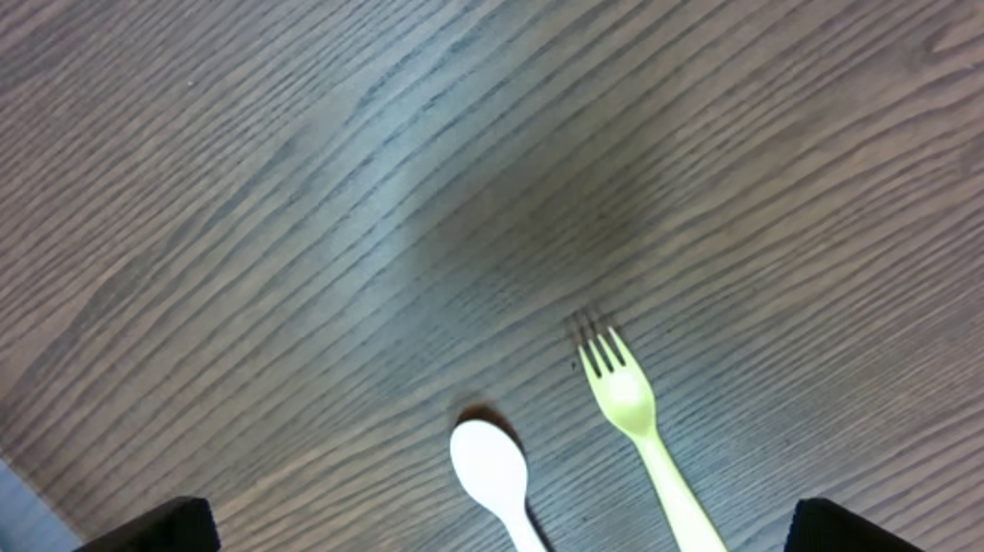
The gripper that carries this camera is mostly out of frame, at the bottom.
- fingertip distance (the fork at (x=618, y=380)): 19.4 cm
